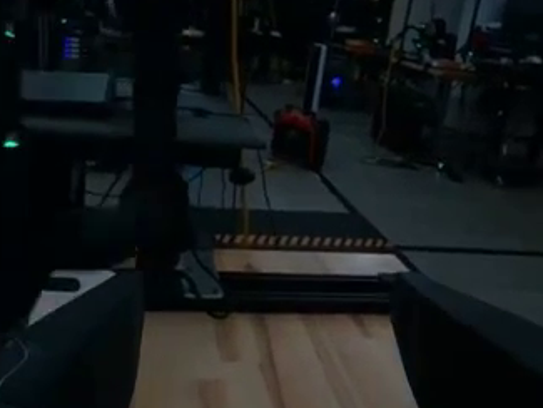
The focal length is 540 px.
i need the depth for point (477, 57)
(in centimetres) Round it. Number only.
484
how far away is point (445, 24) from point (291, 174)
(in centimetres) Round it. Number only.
244
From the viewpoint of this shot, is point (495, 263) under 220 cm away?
no
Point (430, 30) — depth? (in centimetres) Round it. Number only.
531
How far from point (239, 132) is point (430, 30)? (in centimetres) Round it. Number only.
483
